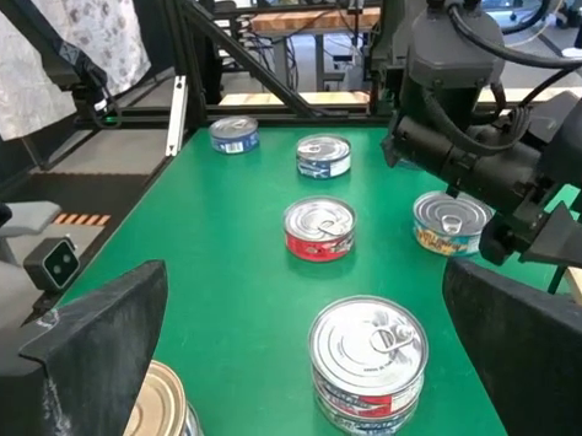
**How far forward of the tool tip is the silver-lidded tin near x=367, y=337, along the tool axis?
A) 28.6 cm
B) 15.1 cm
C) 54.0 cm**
B)

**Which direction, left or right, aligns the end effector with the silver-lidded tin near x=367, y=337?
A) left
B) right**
B)

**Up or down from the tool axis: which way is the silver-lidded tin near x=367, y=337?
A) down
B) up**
A)

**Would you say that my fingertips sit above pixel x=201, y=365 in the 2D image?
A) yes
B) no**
A)

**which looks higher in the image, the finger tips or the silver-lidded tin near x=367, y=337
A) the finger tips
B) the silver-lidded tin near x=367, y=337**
A)

